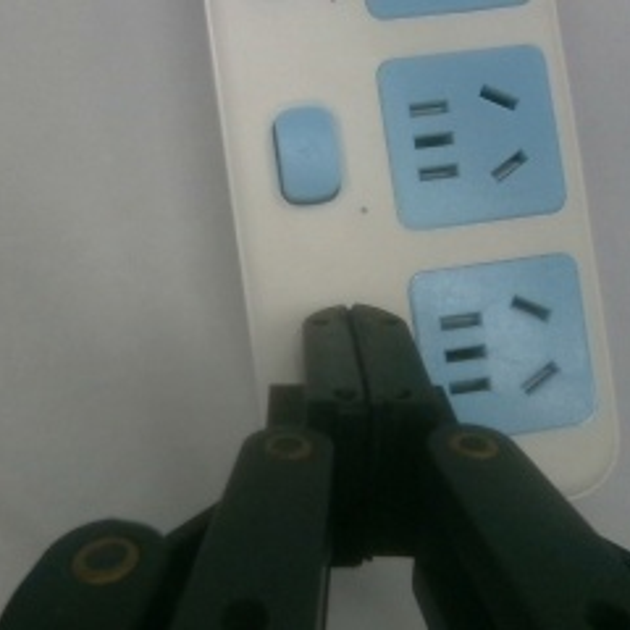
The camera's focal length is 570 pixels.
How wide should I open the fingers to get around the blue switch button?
approx. 1.2 cm
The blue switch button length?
approx. 1.9 cm
